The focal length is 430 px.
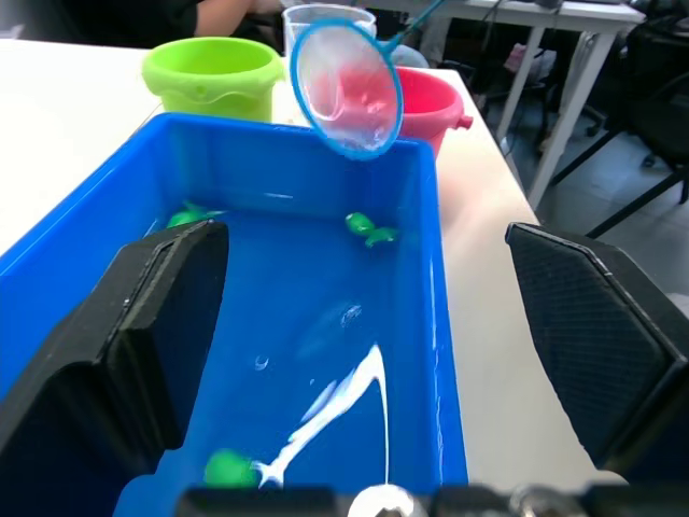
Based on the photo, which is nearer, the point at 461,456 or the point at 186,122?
the point at 461,456

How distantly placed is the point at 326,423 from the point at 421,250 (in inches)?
3.67

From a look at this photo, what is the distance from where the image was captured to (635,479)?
0.063m

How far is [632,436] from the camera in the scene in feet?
0.205

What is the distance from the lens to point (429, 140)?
287mm

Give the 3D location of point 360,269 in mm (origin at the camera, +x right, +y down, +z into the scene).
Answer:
(10, 9, 275)

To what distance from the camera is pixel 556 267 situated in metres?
0.079

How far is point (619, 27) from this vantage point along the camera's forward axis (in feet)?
3.331

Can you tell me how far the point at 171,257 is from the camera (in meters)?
0.068

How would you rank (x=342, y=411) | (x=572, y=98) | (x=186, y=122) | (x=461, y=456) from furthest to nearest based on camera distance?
(x=572, y=98), (x=186, y=122), (x=342, y=411), (x=461, y=456)

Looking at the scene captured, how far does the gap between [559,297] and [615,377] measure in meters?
0.018

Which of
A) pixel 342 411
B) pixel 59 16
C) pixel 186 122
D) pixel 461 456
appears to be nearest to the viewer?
pixel 461 456

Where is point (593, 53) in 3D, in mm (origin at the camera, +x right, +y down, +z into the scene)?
(640, -518, 1071)

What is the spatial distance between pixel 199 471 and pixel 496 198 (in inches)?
13.02

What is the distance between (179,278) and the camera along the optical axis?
0.216 ft

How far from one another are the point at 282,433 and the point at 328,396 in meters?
0.028

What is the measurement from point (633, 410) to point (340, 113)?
0.225 m

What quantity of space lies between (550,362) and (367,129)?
197mm

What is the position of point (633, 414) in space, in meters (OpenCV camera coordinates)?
(0.042, 0.023, 0.061)

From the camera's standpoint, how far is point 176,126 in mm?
287

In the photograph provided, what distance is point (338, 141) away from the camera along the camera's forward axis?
9.71 inches

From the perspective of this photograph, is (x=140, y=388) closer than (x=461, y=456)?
Yes

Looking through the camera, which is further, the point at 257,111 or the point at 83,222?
the point at 257,111
